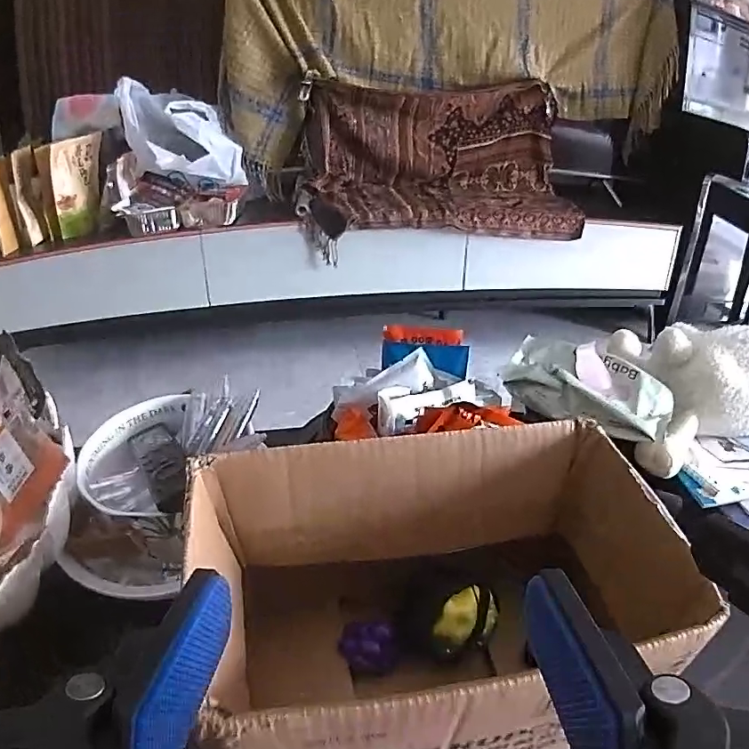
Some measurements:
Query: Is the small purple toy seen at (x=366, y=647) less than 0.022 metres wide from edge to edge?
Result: No.
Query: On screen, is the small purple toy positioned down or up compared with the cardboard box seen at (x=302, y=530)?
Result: Down.
